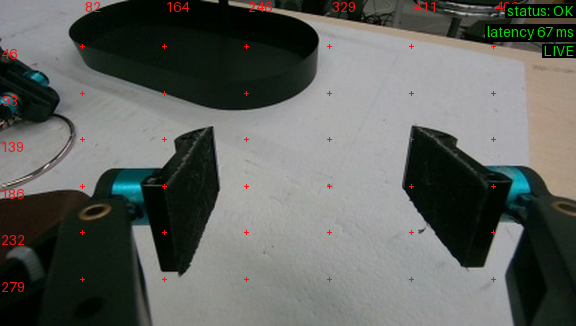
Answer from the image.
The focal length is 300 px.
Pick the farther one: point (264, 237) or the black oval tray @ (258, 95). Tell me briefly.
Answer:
Farther: the black oval tray @ (258, 95)
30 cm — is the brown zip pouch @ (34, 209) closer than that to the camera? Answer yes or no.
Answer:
Yes
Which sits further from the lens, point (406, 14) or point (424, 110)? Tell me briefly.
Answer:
That would be point (406, 14).
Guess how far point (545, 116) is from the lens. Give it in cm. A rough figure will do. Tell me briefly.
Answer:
25 cm or so.
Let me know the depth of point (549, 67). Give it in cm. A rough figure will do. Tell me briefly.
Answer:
Roughly 32 cm.
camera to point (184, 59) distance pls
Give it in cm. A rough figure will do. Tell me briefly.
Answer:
33 cm, roughly.
